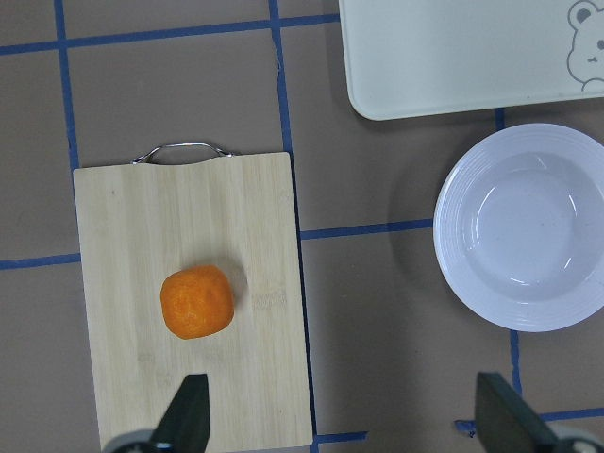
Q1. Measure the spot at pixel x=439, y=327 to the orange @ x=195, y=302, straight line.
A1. 27.4 cm

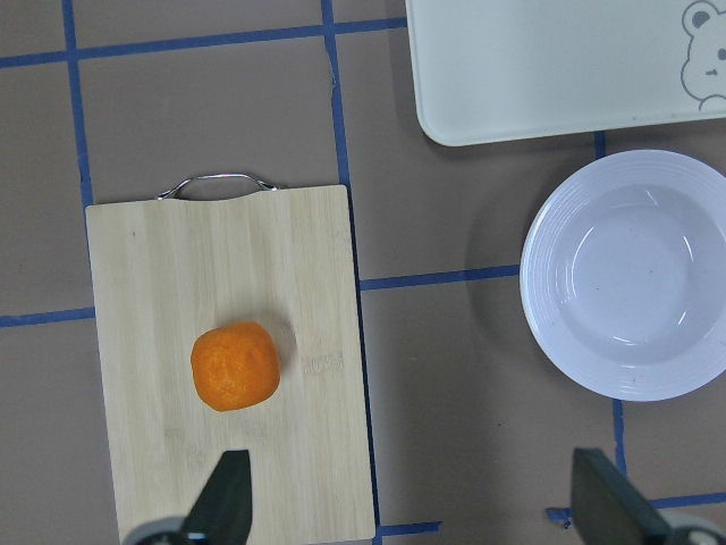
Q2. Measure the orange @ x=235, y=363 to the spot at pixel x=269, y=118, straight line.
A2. 22.4 cm

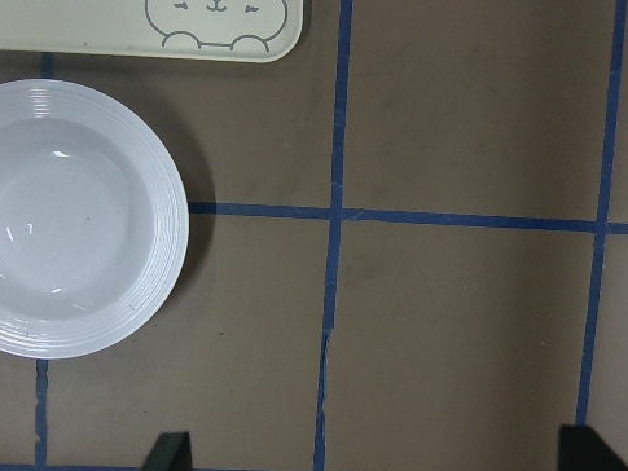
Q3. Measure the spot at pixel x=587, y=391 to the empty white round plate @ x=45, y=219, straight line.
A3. 49.9 cm

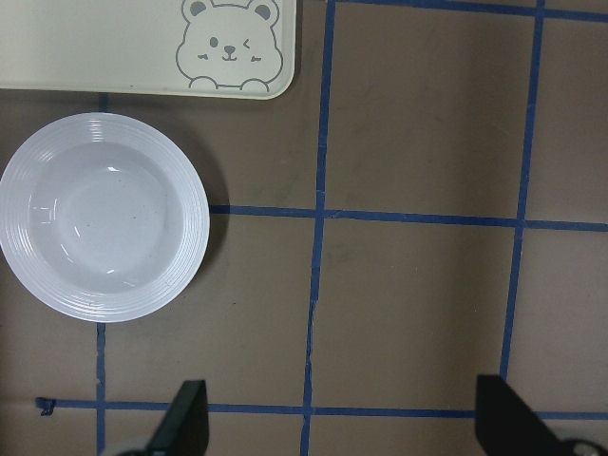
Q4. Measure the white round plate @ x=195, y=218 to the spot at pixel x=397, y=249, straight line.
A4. 23.2 cm

